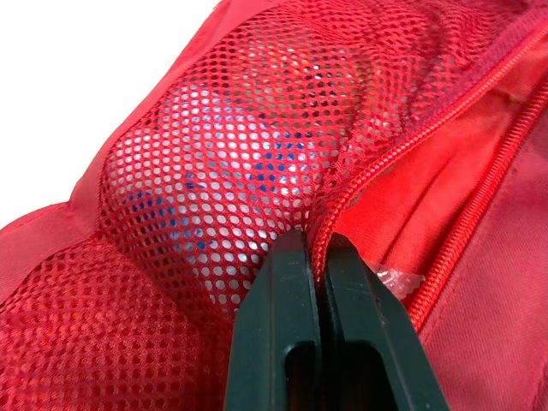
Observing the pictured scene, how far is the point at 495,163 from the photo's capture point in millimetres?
108

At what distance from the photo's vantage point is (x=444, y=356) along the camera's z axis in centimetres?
8.5

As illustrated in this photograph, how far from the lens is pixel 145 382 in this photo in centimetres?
8.3

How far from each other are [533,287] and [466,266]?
0.056 feet

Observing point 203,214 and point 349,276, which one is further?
point 203,214

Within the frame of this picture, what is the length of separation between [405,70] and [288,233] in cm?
7.1

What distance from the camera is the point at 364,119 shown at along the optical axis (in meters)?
0.102

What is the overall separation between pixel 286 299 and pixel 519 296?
0.070 meters

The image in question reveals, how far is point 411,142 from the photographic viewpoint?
0.088m

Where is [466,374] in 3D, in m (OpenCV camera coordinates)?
(0.047, 0.042, 0.082)

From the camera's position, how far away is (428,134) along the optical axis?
3.50 inches

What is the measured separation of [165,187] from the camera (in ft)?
0.331

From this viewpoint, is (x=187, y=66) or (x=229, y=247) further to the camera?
(x=187, y=66)

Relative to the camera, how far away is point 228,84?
116mm

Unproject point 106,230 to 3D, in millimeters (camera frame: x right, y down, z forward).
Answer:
(-54, 8, 107)

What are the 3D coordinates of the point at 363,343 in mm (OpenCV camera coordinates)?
(15, 23, 56)

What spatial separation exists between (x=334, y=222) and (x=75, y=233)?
90mm

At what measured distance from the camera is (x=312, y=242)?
7.5 centimetres

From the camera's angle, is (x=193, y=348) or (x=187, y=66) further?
(x=187, y=66)

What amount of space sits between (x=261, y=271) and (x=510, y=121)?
0.103 meters
